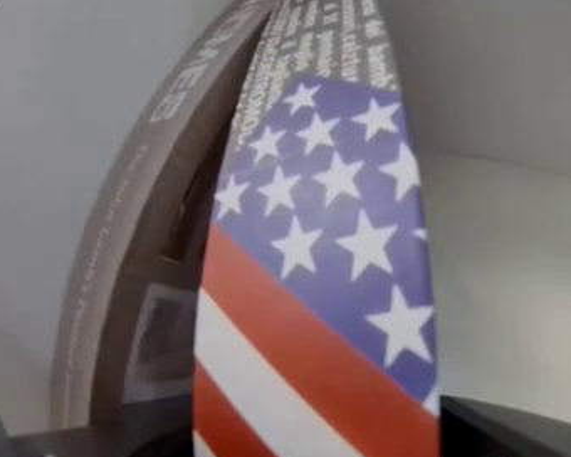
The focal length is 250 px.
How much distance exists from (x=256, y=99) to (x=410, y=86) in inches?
5.40

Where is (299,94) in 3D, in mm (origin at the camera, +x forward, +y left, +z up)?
(77, -3, 41)

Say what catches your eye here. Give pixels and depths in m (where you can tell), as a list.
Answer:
- flag-covered book [323,288]: 0.049 m
- white shelf [560,103]
- brown book [163,187]: 0.074 m

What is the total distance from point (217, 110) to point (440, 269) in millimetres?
178

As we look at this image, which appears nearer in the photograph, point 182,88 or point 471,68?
point 182,88

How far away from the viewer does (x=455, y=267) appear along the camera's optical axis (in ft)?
0.537

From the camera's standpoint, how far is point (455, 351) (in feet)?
0.463

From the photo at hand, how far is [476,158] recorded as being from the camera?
0.184 metres

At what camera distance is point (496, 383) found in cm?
11.6

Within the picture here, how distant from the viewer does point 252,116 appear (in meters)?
0.080

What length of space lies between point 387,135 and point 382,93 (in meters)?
0.017

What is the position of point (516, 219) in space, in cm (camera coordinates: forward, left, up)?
(15.0, -17.8, 1.5)

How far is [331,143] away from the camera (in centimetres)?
6.4

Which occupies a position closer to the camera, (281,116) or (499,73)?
(281,116)

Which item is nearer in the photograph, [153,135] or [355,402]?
[355,402]

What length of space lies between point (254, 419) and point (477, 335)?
0.176 m

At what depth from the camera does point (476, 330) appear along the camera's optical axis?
139 millimetres

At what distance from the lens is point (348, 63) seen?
0.076 m
